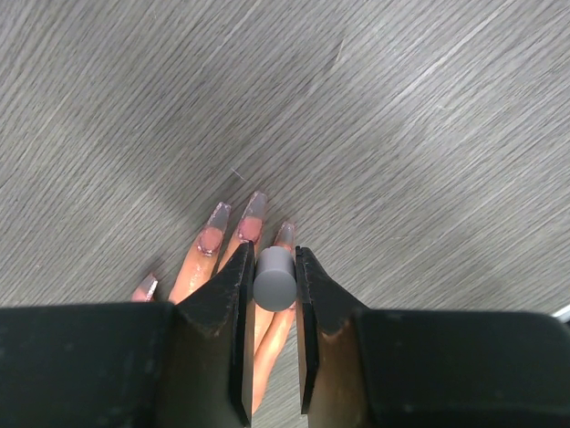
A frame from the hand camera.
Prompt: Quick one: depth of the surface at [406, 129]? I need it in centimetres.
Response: 16.0 cm

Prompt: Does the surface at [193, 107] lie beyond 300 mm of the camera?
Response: No

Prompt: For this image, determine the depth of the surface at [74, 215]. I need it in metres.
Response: 0.181 m

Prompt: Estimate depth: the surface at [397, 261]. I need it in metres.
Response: 0.187 m

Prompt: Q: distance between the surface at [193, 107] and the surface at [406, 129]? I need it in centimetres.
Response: 9.5 cm

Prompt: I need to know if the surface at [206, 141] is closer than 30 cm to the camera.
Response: Yes

